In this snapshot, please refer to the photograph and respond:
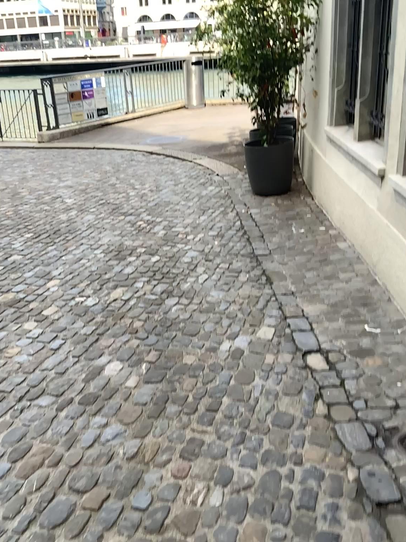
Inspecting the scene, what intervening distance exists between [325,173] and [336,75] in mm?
833

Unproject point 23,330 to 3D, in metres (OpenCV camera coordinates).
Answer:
(-1.03, 0.34, 3.19)

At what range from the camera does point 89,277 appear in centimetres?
389

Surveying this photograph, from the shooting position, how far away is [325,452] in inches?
85.2

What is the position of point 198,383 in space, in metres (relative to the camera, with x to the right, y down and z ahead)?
(-0.02, 0.53, 2.64)

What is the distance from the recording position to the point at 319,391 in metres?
2.55

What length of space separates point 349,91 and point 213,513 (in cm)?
363

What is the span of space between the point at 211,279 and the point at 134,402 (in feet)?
4.70

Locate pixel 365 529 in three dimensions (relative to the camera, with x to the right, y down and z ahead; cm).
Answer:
(52, 83, 181)

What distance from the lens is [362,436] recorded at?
2243mm

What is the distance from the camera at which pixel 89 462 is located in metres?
2.14

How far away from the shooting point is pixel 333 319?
320 cm

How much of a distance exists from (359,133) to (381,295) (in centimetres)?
143

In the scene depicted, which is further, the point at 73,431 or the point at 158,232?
the point at 158,232

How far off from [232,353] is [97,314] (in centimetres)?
92

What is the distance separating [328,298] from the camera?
3.45 meters

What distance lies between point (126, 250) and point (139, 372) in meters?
1.78

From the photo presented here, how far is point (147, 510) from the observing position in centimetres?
191

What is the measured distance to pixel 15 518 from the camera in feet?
6.20
